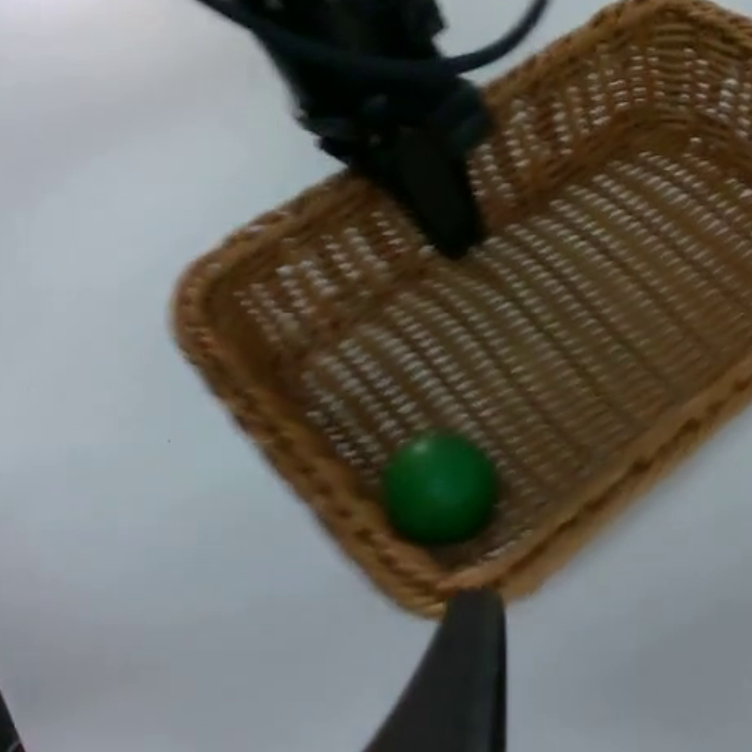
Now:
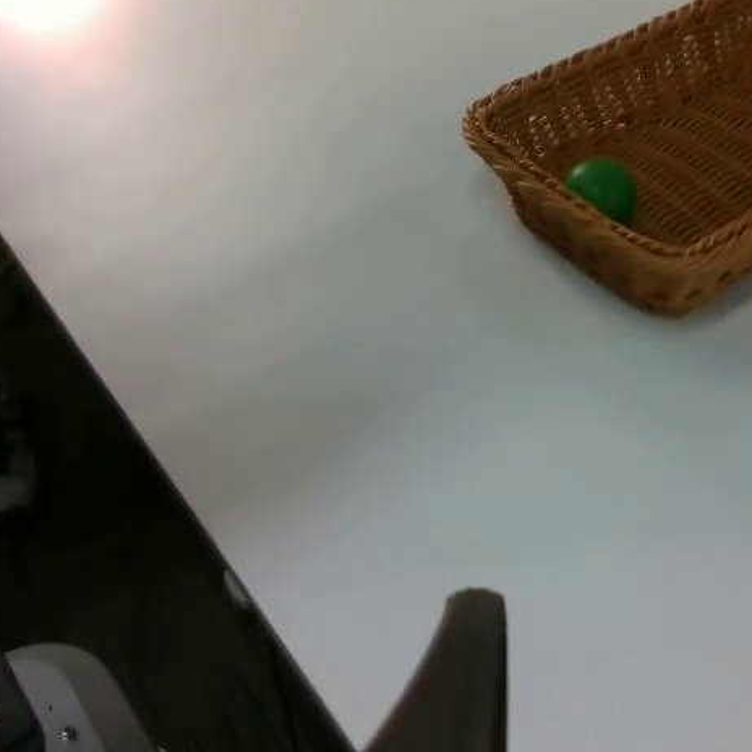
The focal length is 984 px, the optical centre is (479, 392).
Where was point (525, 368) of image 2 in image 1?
hidden
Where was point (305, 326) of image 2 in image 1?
[237, 601]
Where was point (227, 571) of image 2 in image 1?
out of view
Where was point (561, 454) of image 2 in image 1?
out of view
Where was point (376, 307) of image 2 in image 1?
[323, 580]
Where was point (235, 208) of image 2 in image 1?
[171, 399]
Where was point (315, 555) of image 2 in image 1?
out of view
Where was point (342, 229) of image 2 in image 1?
hidden
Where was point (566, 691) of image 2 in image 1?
out of view
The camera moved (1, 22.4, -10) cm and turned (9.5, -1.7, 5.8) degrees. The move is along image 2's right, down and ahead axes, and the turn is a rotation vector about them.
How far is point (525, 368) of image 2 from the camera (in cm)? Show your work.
Same point in image 1: hidden, so can't triangulate
Depth by eye: about 52.3 cm
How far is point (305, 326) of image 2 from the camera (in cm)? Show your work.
Same point in image 1: (237, 601)
Lens distortion: small
Without the rotation = (237, 601) rotated by (-9.5, 1.7, -5.8) degrees = (288, 801)
Parallax in y = 801 - 326 = 475 px
Pixels from centre = 801 - 392 = 409 px
Depth = (focal length * move down - pixels from centre * move ahead) / parallax = (984 * 22.4 - 409 * (-10)) / 475 = (22041.6 - (-4090)) / 475 = 26131.6 / 475 = 55.0 cm
